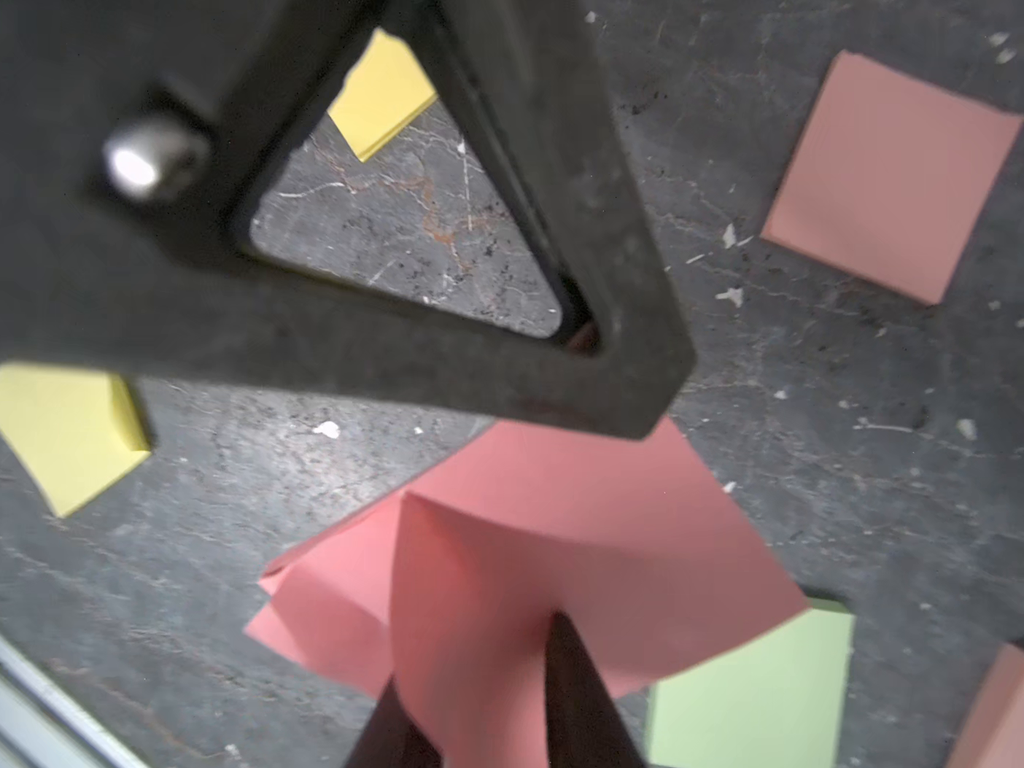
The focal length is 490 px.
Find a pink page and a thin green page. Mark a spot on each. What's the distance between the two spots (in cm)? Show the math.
Pink page: pixel (904, 149), depth ≈ 20.7 cm
Thin green page: pixel (743, 717), depth ≈ 21.7 cm
Offset in the image plane ≈ 23.9 cm
Depth offset = 21.7 - 20.7 = 1.0 cm
Straight-line distance = sqrt(offset in the image plane^2 + depth offset^2) = sqrt(23.9^2 + 1.0^2) = 23.9 cm
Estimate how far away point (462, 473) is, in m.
0.076
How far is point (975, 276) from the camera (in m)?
0.210
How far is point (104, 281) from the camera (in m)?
0.038
